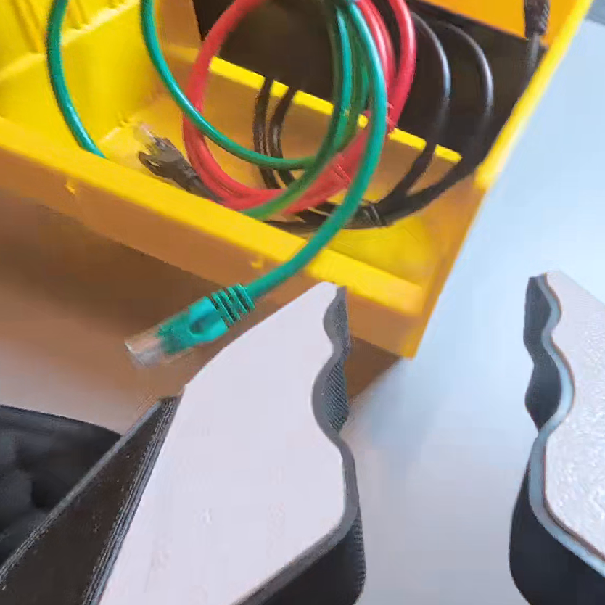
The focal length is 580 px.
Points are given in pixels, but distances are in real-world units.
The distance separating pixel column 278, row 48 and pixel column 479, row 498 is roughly 23.6 cm.
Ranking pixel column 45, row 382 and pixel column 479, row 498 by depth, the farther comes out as pixel column 45, row 382.
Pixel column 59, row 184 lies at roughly 24.6 cm from the camera.
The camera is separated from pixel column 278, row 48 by 30.9 cm.
